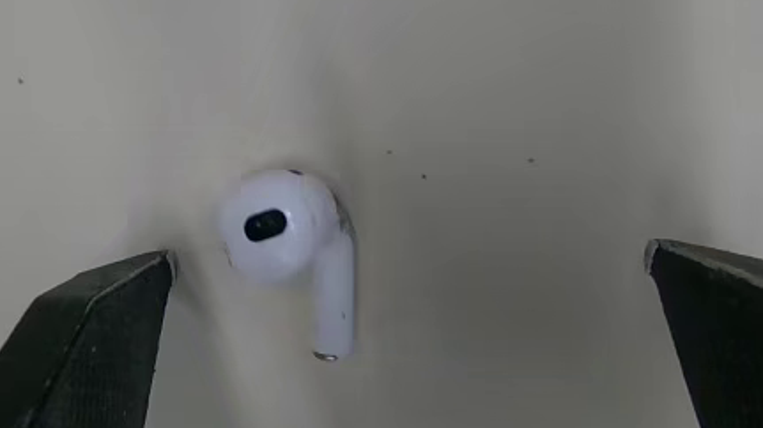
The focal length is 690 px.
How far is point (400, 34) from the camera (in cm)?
9.9
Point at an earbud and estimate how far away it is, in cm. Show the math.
Position in the image: (285, 225)
Endpoints: (241, 183), (353, 307)
Size in the image = √((353 - 241)² + (307 - 183)²) = 167 px
Physical size ≈ 2.6 cm
Depth = focal length × physical size / size in the image = 690 × 2.6 / 167 = 10.7 cm
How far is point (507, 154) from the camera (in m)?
0.104
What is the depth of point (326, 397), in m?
0.115
